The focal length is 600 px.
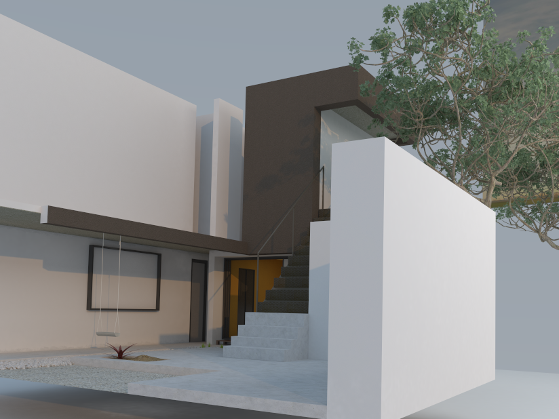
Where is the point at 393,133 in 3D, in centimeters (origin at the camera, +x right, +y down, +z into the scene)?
(281, -186, 1507)

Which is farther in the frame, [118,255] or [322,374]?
[118,255]

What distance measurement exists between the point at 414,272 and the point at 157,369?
165 inches

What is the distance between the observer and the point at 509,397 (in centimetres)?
1080

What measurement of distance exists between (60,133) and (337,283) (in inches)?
325

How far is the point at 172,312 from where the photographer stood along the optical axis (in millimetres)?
13749

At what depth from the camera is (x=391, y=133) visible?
15.1m

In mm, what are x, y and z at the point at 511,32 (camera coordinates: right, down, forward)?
(8686, -6585, 23122)

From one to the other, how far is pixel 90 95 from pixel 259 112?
353cm

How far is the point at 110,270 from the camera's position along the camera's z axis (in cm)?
1227

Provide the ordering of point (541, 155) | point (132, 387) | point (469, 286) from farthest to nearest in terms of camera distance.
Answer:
point (541, 155) → point (469, 286) → point (132, 387)

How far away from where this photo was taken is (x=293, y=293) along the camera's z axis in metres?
10.3

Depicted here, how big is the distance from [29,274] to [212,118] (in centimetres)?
665

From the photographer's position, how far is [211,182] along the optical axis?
563 inches

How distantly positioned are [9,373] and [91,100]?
20.8 feet

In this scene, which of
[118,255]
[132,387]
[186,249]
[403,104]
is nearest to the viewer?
[132,387]

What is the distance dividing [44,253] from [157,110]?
4.47 metres

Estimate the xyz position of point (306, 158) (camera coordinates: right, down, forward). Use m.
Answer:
(0.57, -1.05, 12.64)

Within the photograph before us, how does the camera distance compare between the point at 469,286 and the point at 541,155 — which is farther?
the point at 541,155

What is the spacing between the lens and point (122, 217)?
12685mm

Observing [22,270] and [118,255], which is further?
[118,255]

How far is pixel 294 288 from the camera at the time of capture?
10.6 m

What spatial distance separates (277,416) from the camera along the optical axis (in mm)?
8399
